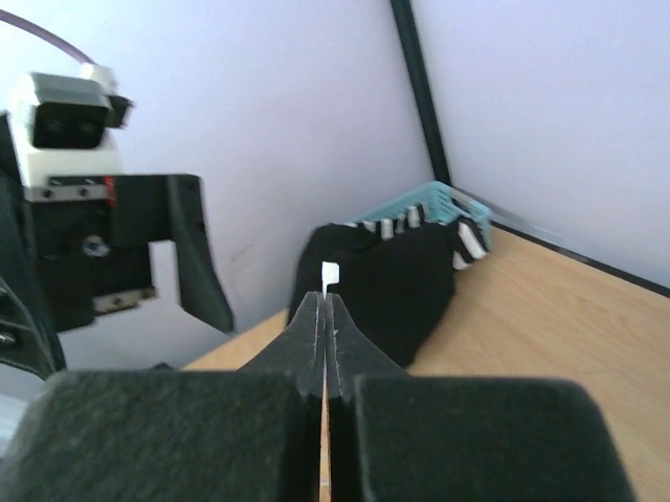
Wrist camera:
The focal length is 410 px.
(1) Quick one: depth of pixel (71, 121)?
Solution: 25.9 cm
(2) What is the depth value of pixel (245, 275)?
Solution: 85.6 cm
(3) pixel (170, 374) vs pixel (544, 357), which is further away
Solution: Pixel (544, 357)
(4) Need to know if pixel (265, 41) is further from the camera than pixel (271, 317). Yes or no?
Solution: No
